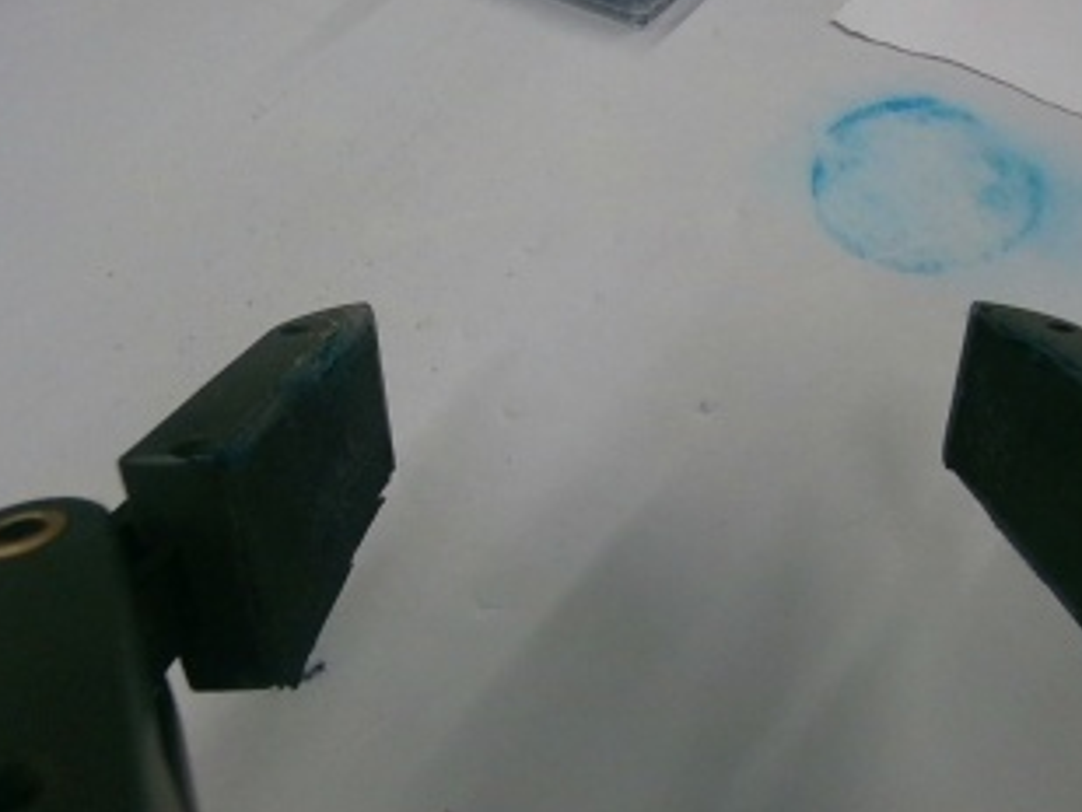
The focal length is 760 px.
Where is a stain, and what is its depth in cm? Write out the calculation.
Location: (926, 190)
Endpoints: (810, 183), (1045, 183)
Span in the image = 1045 - 810 = 235 px
True span ~ 4.6 cm
Depth = focal length * true span / span in the image = 760 * 4.6 / 235 = 14.9 cm
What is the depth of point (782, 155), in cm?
16.5
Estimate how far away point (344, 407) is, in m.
0.090
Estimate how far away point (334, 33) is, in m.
0.215
